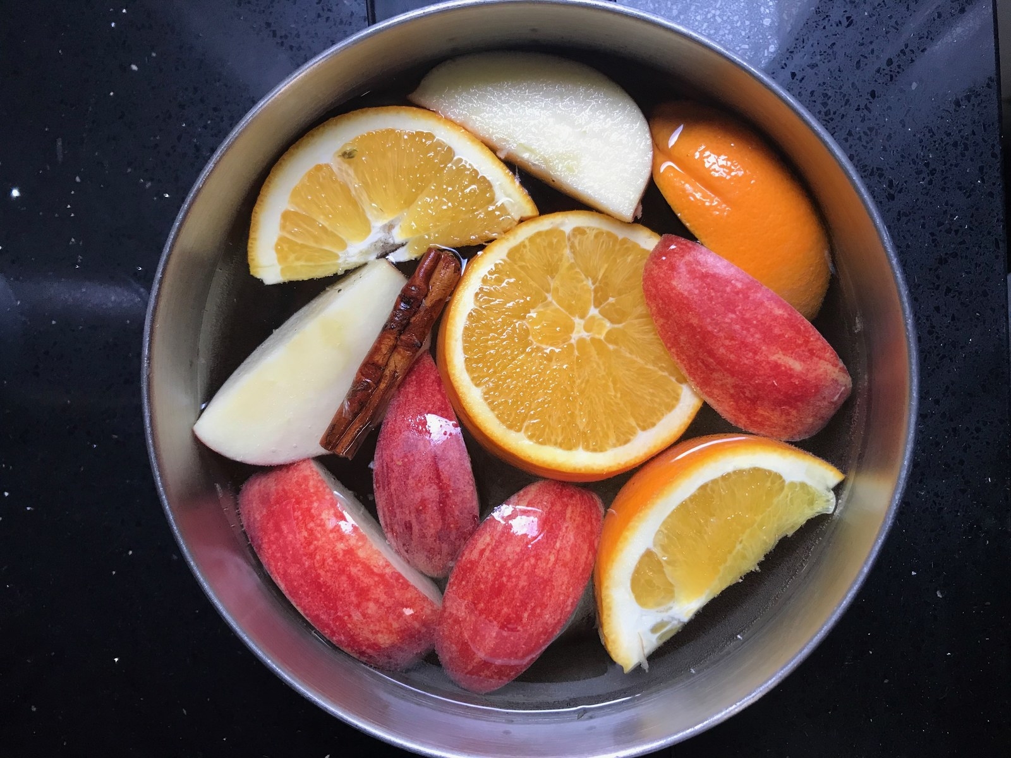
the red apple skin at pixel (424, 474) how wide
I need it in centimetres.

2.7 centimetres

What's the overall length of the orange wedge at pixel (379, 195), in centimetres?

7.2 centimetres

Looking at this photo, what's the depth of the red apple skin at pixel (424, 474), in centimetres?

29.3 centimetres

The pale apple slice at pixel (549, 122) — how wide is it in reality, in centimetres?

3.2 centimetres

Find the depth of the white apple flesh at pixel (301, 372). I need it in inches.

11.8 inches

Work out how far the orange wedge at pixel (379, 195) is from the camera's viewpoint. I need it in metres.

0.301 metres

